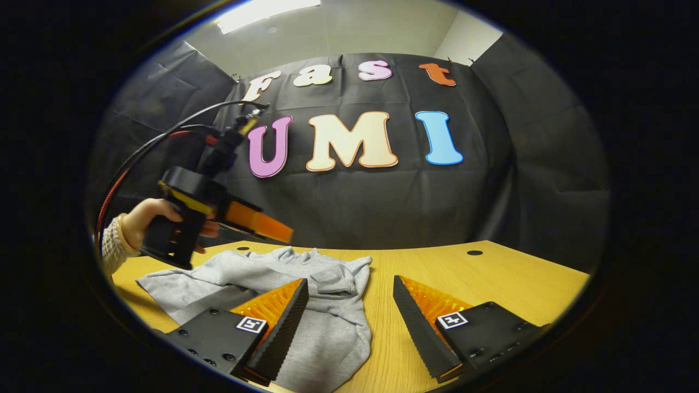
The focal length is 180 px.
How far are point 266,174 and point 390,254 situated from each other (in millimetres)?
638

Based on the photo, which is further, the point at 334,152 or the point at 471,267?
the point at 334,152

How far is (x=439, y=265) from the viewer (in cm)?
41.0

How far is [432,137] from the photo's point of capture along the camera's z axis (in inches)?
25.67

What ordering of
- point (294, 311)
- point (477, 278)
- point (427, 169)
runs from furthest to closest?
point (427, 169)
point (477, 278)
point (294, 311)

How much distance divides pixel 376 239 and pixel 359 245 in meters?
0.073

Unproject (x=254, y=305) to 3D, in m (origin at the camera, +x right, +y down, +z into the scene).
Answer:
(-0.063, 0.078, 0.083)

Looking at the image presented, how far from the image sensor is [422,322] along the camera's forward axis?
0.073 m

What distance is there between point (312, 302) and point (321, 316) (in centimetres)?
4.2

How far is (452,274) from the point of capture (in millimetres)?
339

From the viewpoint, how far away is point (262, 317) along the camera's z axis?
0.234 ft

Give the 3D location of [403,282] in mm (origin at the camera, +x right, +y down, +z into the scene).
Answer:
(44, 76, 125)

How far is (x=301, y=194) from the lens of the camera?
0.704 metres

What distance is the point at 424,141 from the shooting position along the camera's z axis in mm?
656

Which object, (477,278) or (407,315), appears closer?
(407,315)

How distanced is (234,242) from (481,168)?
1.276 m

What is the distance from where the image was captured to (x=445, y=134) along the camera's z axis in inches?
25.38

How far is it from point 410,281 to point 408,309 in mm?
28

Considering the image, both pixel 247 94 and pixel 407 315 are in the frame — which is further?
pixel 247 94

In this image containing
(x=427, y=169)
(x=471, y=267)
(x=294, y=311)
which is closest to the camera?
(x=294, y=311)

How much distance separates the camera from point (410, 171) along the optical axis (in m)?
0.658

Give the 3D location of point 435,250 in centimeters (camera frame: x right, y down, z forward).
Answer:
(30.3, 19.9, 54.8)

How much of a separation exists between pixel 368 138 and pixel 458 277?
640 mm
